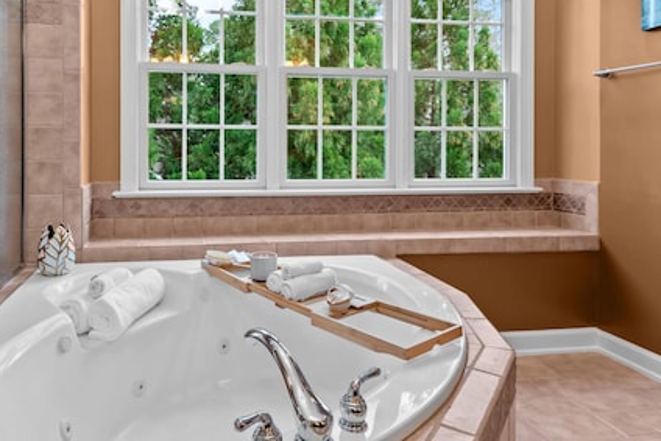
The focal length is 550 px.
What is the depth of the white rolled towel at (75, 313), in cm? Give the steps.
Endpoints: (67, 298), (88, 333)
Physical size ≈ 13.0 cm
Size in pixels = √((88 − 67)² + (333 − 298)²) = 41 px
Depth = focal length × physical size / size in pixels = 550 × 13.0 / 41 = 174.4 cm
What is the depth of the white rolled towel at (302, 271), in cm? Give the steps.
Endpoints: (281, 273), (323, 263)
Physical size ≈ 15.9 cm
Size in pixels = √((323 − 281)² + (273 − 263)²) = 43 px
Depth = focal length × physical size / size in pixels = 550 × 15.9 / 43 = 203.4 cm
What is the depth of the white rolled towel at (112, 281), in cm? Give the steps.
Endpoints: (87, 294), (127, 268)
Physical size ≈ 17.2 cm
Size in pixels = √((127 − 87)² + (294 − 268)²) = 48 px
Depth = focal length × physical size / size in pixels = 550 × 17.2 / 48 = 197.1 cm
